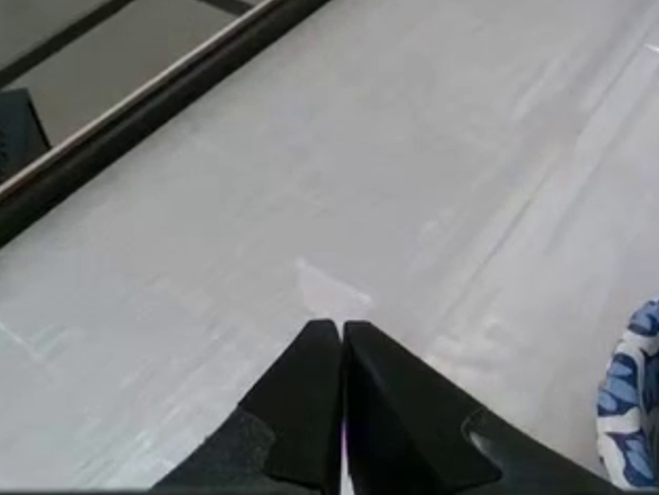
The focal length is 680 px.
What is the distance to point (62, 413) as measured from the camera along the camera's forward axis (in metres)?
0.328

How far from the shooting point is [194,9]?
1.735 meters

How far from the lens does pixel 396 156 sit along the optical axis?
433 mm

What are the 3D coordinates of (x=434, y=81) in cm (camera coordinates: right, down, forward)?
(7.2, -11.5, 47.8)

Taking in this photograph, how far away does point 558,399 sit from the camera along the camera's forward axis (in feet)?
1.089

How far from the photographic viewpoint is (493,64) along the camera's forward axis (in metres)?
0.487

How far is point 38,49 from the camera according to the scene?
1.620 meters

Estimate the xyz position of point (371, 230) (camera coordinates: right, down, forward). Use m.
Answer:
(0.023, -0.010, 0.397)

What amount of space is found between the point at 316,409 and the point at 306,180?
35.3 centimetres

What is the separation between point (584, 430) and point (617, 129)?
211 millimetres

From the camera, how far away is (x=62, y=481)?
307mm

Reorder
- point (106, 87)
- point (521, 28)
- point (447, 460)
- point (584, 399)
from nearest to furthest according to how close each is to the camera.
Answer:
point (447, 460) < point (584, 399) < point (521, 28) < point (106, 87)

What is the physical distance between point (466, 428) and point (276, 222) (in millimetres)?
336

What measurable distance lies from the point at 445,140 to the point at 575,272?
0.393 ft

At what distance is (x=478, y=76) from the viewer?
18.88 inches

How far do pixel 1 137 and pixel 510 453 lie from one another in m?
0.842

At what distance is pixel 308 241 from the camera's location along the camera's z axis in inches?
15.48

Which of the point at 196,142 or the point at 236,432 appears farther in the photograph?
the point at 196,142

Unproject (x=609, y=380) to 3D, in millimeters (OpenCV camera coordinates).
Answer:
(105, 50, 267)

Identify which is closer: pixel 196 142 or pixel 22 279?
pixel 22 279

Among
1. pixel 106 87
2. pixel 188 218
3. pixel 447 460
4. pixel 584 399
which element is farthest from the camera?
pixel 106 87

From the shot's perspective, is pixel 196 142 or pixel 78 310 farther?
pixel 196 142

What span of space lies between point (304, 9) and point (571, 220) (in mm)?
263
